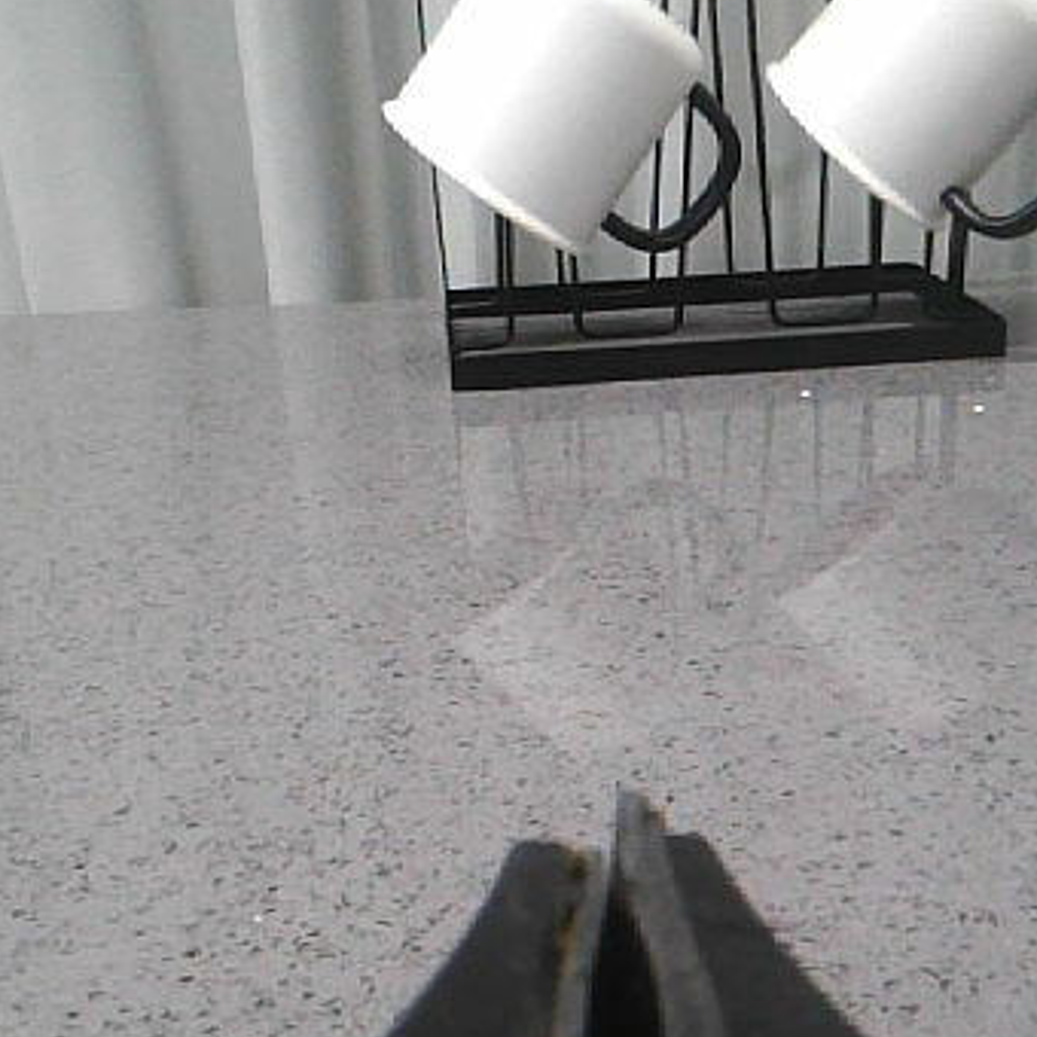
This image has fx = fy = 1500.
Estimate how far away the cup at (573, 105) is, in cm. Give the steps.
Real size ≈ 12.2 cm
Endpoints: (451, 16), (717, 209)
Size in pixels = √((717 - 451)² + (209 - 16)²) = 329 px
Depth = focal length · real size / size in pixels = 1500 · 12.2 / 329 = 55.6 cm
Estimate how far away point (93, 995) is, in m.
0.25
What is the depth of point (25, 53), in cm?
69.7
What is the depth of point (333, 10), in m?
0.71
